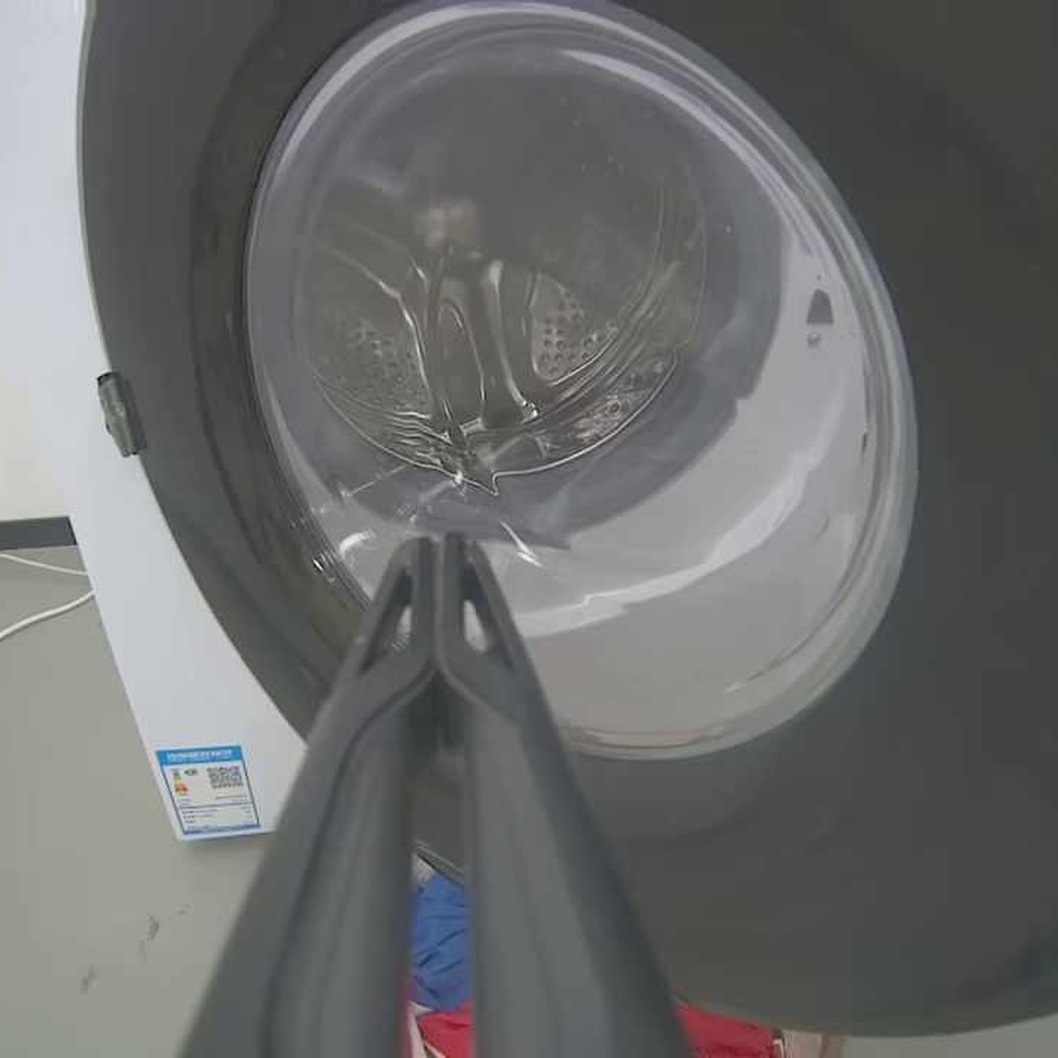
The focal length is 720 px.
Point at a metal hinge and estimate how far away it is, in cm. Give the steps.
Pixel: (113, 391)
Edge pixels: (106, 373), (132, 454)
Size in the image = sqrt((132 - 106)^2 + (454 - 373)^2) = 85 px
Actual size: about 4.8 cm
Distance = focal length * actual size / size in the image = 720 * 4.8 / 85 = 40.7 cm
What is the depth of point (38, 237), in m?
0.388
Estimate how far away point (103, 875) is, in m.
0.652
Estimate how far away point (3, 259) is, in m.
0.391
